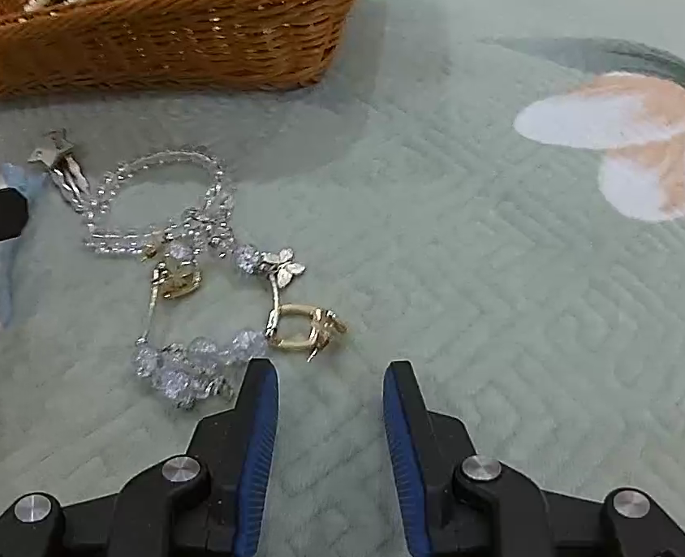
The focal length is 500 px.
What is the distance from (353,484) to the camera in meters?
0.116

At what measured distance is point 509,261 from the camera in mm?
156

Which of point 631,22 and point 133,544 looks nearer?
point 133,544

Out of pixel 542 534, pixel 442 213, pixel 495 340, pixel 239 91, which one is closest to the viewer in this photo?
pixel 542 534

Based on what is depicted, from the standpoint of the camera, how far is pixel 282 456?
12.1 cm

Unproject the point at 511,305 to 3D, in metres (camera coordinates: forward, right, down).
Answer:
(0.146, 0.051, 0.009)

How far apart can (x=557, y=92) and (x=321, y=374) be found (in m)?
0.182

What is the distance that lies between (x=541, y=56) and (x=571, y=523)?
0.250 m

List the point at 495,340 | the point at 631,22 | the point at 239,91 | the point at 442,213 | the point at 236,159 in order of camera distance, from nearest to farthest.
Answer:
1. the point at 495,340
2. the point at 442,213
3. the point at 236,159
4. the point at 239,91
5. the point at 631,22

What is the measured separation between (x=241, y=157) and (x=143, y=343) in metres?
0.090

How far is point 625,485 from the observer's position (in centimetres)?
10.9

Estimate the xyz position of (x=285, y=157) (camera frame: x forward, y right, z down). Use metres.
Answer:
(0.194, -0.023, -0.048)

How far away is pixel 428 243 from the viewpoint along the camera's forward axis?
0.534 ft

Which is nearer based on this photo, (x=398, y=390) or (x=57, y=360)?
(x=398, y=390)

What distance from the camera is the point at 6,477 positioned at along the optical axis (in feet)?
0.378

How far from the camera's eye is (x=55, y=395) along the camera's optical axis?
0.433 ft

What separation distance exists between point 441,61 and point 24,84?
24.0cm

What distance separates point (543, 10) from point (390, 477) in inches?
12.37

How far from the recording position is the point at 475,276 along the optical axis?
0.154 m

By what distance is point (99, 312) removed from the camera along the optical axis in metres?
0.151

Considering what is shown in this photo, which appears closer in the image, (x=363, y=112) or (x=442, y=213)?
(x=442, y=213)

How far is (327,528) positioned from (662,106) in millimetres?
248

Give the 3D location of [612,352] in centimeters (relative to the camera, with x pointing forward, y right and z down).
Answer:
(13.3, 8.1, 2.3)
